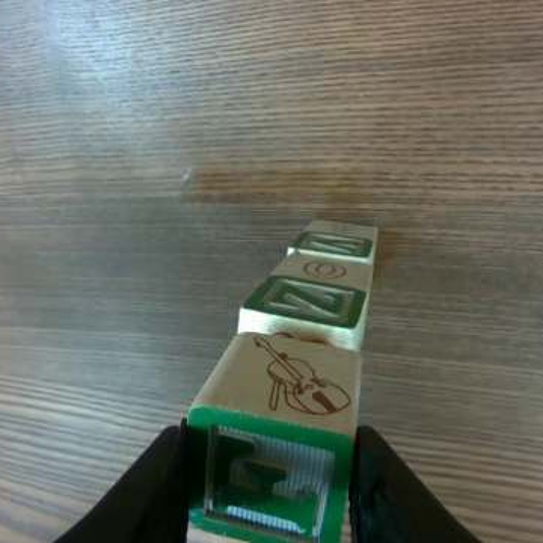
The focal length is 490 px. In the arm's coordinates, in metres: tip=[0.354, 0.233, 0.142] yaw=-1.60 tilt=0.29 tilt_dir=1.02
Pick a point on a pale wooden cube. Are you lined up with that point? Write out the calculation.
Pale wooden cube: pixel (308, 303)
Going straight down, the gripper lands at: (270, 449)
Offset right in the image ≈ -0.001 m
Offset up in the image ≈ 0.014 m
Image right, in the arm's axes = (cos(yaw), sin(yaw)) = (cos(-1.60), sin(-1.60)) = (-0.029, -1.000)
Image up, in the arm's axes = (-sin(yaw), cos(yaw)) = (1.000, -0.029)
Move = offset right × image right + offset up × image up = -0.001 × (-0.029, -1.000) + 0.014 × (1.000, -0.029) = (0.014, 0.001) m
New position = tip + move = (0.354, 0.233) + (0.014, 0.001) = (0.368, 0.234) m
Distance to move = √(0.014² + 0.001²) = 0.014 m
Lined up (within 0.02 m)? 0.014 < 0.02, so yes
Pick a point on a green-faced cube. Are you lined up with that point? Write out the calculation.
Green-faced cube: pixel (278, 400)
Going straight down, the gripper lands at: (270, 449)
Offset right in the image ≈ 0.002 m
Offset up in the image ≈ 0.011 m
Image right, in the arm's axes = (cos(yaw), sin(yaw)) = (cos(-1.60), sin(-1.60)) = (-0.029, -1.000)
Image up, in the arm's axes = (-sin(yaw), cos(yaw)) = (1.000, -0.029)
Move = offset right × image right + offset up × image up = 0.002 × (-0.029, -1.000) + 0.011 × (1.000, -0.029) = (0.011, -0.002) m
New position = tip + move = (0.354, 0.233) + (0.011, -0.002) = (0.365, 0.231) m
Distance to move = √(0.011² + (-0.002)²) = 0.011 m
Lined up (within 0.02 m)? 0.011 < 0.02, so yes
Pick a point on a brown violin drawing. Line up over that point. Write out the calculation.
Brown violin drawing: pixel (314, 397)
Going straight down, the gripper lands at: (270, 449)
Offset right in the image ≈ 0.008 m
Offset up in the image ≈ 0.010 m
Image right, in the arm's axes = (cos(yaw), sin(yaw)) = (cos(-1.60), sin(-1.60)) = (-0.029, -1.000)
Image up, in the arm's axes = (-sin(yaw), cos(yaw)) = (1.000, -0.029)
Move = offset right × image right + offset up × image up = 0.008 × (-0.029, -1.000) + 0.010 × (1.000, -0.029) = (0.010, -0.008) m
New position = tip + move = (0.354, 0.233) + (0.010, -0.008) = (0.364, 0.225) m
Distance to move = √(0.010² + (-0.008)²) = 0.013 m
Lined up before moving (within 0.02 m)? 0.013 < 0.02, so yes
